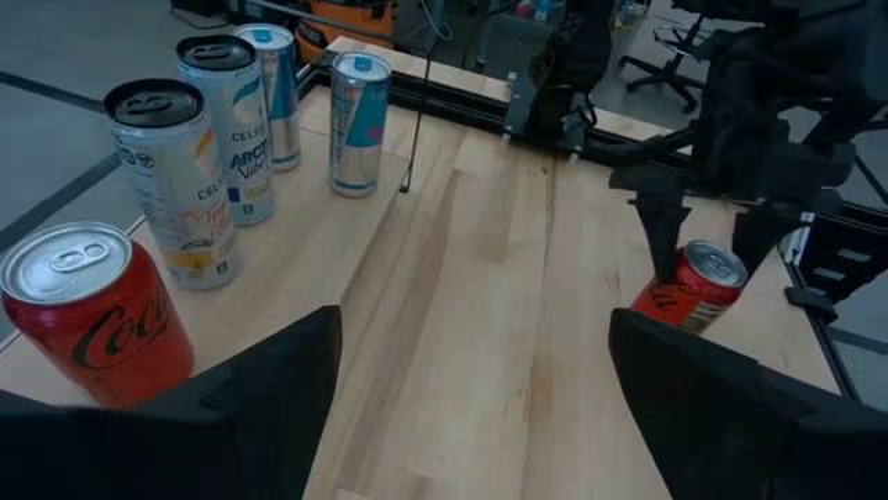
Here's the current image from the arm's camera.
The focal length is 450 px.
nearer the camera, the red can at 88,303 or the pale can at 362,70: red can
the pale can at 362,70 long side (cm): 14
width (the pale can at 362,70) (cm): 5
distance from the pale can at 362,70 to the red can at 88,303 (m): 0.27
